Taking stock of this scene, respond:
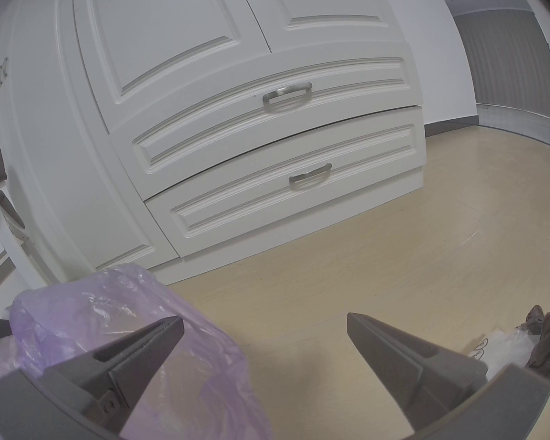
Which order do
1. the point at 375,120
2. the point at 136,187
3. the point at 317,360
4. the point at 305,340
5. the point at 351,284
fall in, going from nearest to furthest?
the point at 317,360
the point at 305,340
the point at 351,284
the point at 136,187
the point at 375,120

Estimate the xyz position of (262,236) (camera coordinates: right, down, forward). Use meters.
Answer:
(-0.033, 0.043, 0.474)

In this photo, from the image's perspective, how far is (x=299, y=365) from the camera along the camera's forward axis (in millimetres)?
217

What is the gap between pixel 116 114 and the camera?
0.272m

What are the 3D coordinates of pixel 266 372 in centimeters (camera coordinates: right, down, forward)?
(-0.9, 23.2, 21.8)

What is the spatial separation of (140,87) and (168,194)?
254mm

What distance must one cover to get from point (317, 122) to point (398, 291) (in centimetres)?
37.0

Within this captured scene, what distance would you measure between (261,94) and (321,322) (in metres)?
0.444

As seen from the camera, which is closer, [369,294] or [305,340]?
[305,340]

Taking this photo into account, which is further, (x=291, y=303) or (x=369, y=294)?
(x=291, y=303)

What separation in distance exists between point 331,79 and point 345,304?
45.6cm

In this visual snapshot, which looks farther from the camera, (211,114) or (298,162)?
(298,162)

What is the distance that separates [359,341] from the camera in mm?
77

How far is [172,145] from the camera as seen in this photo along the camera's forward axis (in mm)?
330

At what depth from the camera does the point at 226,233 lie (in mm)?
442

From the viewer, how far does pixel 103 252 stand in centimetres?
39.3

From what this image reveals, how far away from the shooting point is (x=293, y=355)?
234mm

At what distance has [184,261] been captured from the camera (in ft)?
1.520

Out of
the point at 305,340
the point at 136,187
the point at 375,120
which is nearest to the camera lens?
the point at 305,340

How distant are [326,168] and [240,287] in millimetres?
348

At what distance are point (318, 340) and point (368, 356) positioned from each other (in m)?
0.216

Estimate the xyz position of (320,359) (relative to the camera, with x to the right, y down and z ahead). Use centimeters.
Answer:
(7.1, 20.3, 21.6)

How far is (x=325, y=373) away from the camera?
195mm
